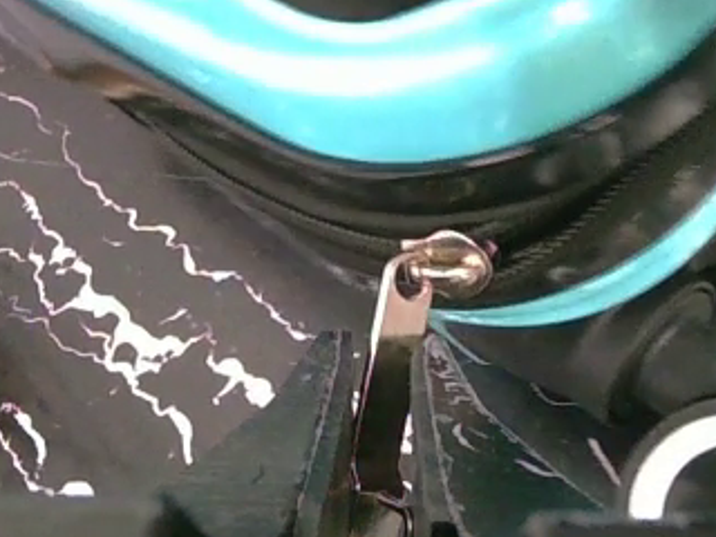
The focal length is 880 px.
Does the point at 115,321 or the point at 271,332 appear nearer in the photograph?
the point at 271,332

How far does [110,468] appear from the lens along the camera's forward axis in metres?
0.312

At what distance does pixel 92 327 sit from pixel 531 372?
7.27 inches

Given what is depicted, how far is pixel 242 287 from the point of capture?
32.1 cm

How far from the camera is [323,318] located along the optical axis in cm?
30.0

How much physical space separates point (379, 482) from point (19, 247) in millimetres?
297

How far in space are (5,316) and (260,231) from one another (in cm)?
12.1

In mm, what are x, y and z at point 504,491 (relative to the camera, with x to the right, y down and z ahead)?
(14, 21, 83)

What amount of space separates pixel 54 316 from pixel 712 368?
25.5 cm

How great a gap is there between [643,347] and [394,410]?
10.3 centimetres

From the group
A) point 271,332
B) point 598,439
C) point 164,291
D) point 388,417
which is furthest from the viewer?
point 164,291

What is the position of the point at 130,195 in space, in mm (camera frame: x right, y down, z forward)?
(-94, -30, 366)

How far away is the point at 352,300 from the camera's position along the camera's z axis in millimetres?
298

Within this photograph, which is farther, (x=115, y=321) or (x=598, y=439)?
(x=115, y=321)

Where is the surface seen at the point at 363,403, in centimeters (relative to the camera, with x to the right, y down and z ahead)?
(0.1, 2.0, 12.8)

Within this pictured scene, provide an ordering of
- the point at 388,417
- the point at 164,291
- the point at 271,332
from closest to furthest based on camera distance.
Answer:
the point at 388,417 < the point at 271,332 < the point at 164,291

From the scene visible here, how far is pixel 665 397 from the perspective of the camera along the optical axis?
20.9 centimetres

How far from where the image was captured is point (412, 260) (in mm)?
132

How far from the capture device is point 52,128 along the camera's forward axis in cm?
40.6

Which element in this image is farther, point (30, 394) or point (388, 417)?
point (30, 394)

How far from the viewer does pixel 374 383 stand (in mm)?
128

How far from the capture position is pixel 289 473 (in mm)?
89

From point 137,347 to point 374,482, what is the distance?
8.61 inches
